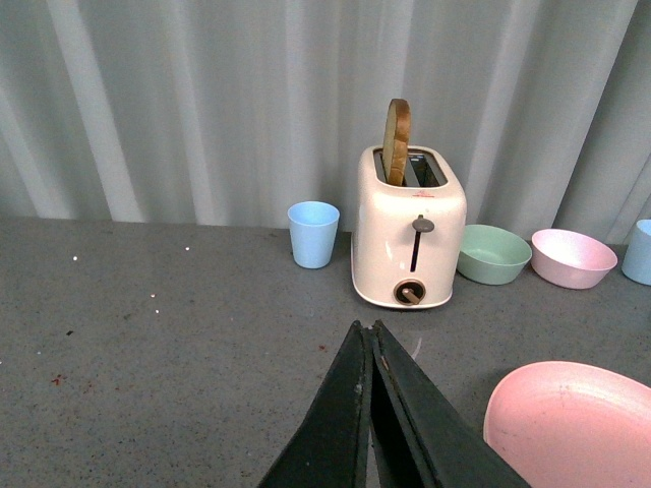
Input: Is pixel [521, 352] less than 80 cm out from the lens?
Output: yes
Input: Compute the depth of pixel [497, 340] in camera coordinates. (Unit: cm)
Output: about 51.5 cm
Input: camera-to-pixel [576, 198] minus camera-to-pixel [327, 356]? (Unit: cm)
Output: about 22.0 cm
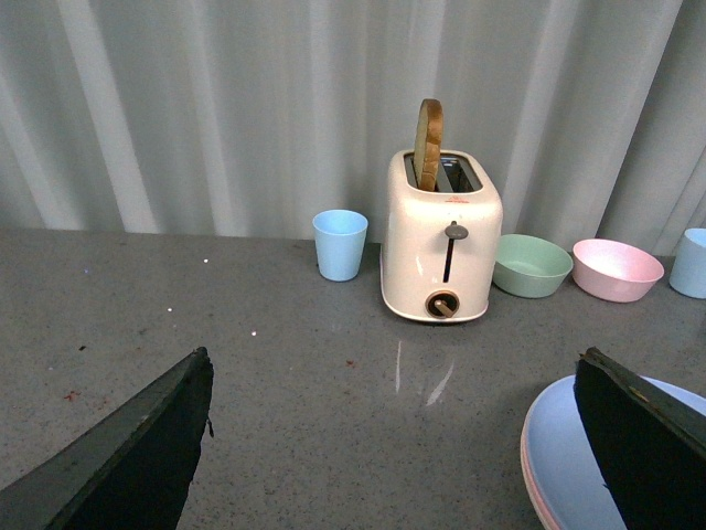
Input: Is pixel [586, 184] less than 40 cm out from the lens?
Output: no
Input: Compute the depth of pixel [698, 370] in camera coordinates. (Unit: cm)
Output: about 51.4 cm
Input: camera-to-pixel [664, 66] minus camera-to-pixel [201, 509]? (Unit: cm)
Output: about 24.5 cm
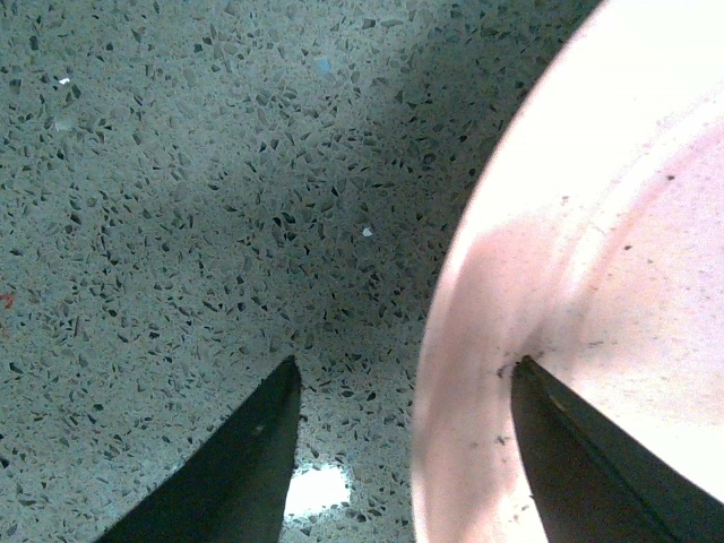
Input: Is pixel [53, 217] less than 20 cm out from the lens?
Output: yes
Input: Compute the depth of pixel [697, 279] in camera coordinates. (Unit: cm)
Output: about 9.9 cm
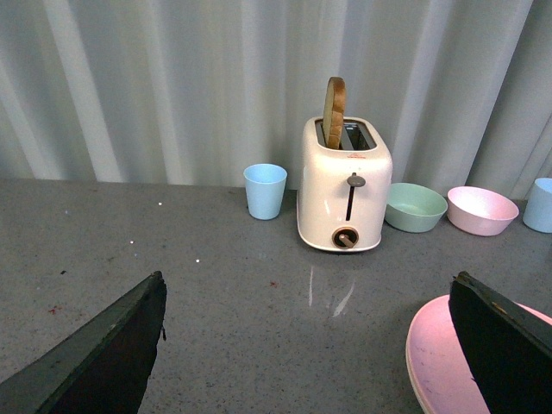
Input: Is pixel [474, 23] less than 100 cm out from the lens?
Output: yes
Input: Compute the depth of pixel [169, 275] in camera coordinates. (Unit: cm)
Output: about 50.9 cm
